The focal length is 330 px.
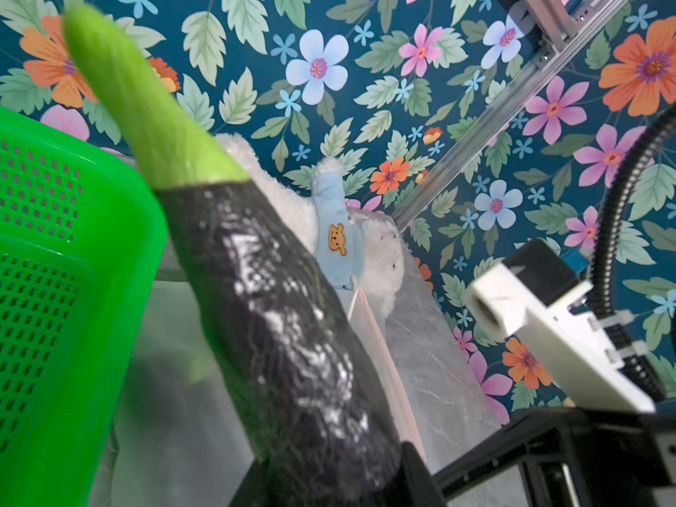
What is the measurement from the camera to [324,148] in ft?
1.824

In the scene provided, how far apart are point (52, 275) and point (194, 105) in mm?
248

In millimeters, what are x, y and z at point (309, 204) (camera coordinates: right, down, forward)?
(-35, -54, 402)

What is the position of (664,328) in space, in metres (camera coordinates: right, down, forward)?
(0.451, 0.097, 0.441)

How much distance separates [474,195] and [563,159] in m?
0.157

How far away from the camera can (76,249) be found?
303 millimetres

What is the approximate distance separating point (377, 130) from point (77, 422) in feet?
1.722

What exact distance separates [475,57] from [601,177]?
0.261 m

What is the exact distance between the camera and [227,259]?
6.7 cm

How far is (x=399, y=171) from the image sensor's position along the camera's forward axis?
66.5 cm

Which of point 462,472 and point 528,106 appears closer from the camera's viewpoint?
point 462,472

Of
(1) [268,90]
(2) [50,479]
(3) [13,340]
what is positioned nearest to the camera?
(2) [50,479]

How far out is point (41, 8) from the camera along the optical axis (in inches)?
12.50

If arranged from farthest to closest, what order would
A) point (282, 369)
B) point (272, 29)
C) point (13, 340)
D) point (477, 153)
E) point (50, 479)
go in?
1. point (477, 153)
2. point (272, 29)
3. point (13, 340)
4. point (50, 479)
5. point (282, 369)

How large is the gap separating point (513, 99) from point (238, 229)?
26.36 inches

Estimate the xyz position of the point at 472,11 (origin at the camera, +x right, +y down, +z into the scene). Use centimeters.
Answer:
(18.6, -31.2, 46.9)

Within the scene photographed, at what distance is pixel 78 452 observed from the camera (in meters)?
0.155

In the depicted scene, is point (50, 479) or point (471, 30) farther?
point (471, 30)

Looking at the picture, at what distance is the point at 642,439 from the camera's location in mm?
111

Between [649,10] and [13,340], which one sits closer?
[13,340]

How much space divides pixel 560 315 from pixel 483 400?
1.475 ft

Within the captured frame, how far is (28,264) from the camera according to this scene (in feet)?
0.928

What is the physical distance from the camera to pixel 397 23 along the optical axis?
0.445 metres
